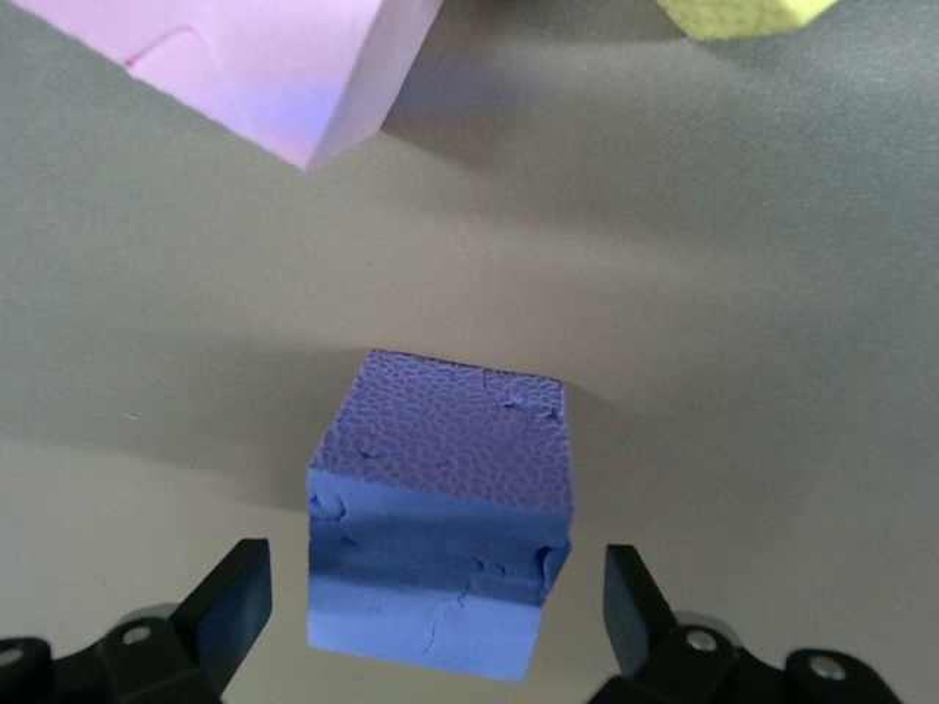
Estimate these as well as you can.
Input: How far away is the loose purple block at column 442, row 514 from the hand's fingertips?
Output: About 1.7 in
